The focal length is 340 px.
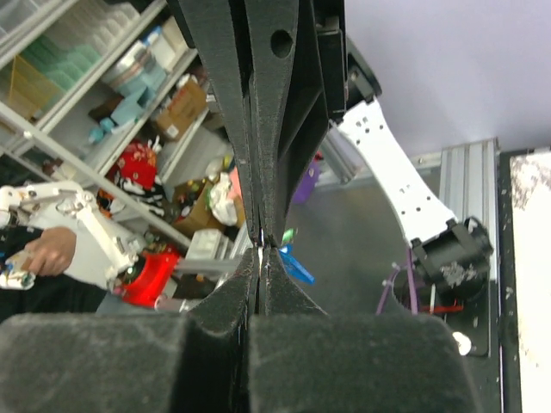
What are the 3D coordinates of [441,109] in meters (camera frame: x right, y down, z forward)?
(0.296, -0.179, 0.608)

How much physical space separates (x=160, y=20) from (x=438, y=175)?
2.248 meters

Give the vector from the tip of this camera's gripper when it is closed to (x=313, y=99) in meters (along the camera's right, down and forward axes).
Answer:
(0.023, -0.072, 0.013)

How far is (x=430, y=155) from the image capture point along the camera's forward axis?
0.691m

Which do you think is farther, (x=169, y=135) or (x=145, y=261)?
(x=169, y=135)

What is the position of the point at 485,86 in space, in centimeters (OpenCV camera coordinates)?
(33.8, -19.9, 54.6)

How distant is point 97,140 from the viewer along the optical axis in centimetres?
208.4

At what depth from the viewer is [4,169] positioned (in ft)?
6.214

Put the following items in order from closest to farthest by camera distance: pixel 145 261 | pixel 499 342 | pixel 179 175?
pixel 499 342
pixel 145 261
pixel 179 175

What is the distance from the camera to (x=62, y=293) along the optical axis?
95.7 centimetres

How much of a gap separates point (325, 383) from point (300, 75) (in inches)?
5.92

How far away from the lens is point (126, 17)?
2.117 meters

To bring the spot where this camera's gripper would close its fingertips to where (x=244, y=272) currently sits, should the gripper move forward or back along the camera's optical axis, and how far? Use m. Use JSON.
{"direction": "back", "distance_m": 0.037}

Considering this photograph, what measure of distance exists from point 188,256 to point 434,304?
5.778 ft

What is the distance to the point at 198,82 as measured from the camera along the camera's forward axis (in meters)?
2.418

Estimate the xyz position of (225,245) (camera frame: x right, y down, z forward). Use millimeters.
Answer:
(-311, 223, 2028)

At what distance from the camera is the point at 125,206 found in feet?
6.618

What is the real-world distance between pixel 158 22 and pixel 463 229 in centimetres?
242.0

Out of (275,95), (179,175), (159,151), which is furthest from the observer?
(179,175)

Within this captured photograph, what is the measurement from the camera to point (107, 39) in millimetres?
2001

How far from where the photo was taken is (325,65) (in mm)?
163

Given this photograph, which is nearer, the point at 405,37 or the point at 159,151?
the point at 405,37

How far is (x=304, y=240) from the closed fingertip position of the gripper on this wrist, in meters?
0.613

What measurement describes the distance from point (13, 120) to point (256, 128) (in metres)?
1.812

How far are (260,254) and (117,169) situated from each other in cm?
198.8

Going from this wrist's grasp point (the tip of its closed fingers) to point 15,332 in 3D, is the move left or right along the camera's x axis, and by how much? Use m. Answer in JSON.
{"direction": "left", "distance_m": 0.020}

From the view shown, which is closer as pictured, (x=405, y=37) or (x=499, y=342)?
(x=499, y=342)
